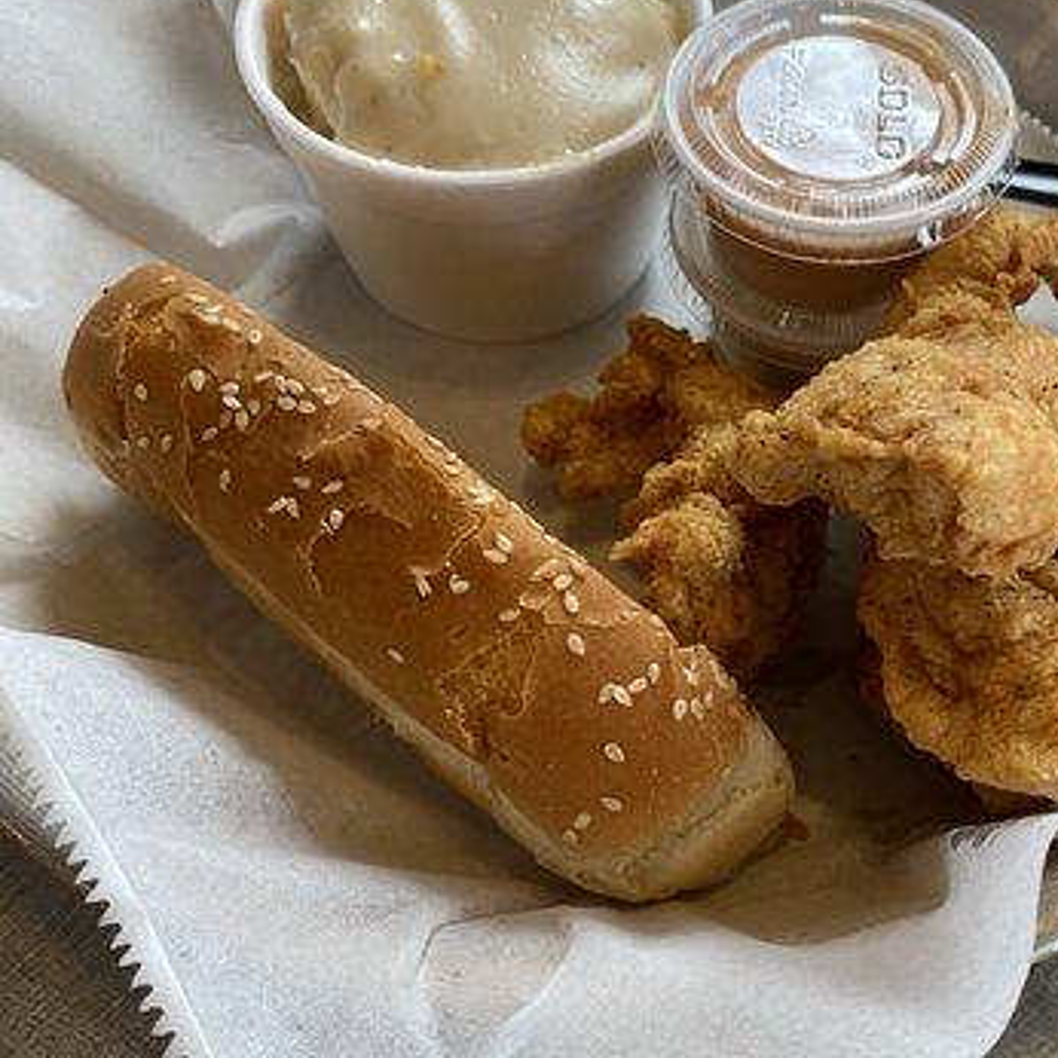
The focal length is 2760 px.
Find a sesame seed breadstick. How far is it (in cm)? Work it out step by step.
Pixel: (426, 591)
Endpoints: (90, 316), (744, 854)
Size in pixels = sqrt((744 - 90)**2 + (854 - 316)**2) = 847 px
True size ~ 14.5 cm
Distance = focal length * true size / size in pixels = 2760 * 14.5 / 847 = 47.2 cm
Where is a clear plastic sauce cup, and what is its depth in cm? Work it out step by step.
Pixel: (824, 160)
Endpoints: (717, 331), (924, 4)
Size in pixels = sqrt((924 - 717)**2 + (331 - 4)**2) = 387 px
True size ~ 7.5 cm
Distance = focal length * true size / size in pixels = 2760 * 7.5 / 387 = 53.5 cm
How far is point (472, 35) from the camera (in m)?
0.535
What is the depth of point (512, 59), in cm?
53.5
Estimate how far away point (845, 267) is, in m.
0.526
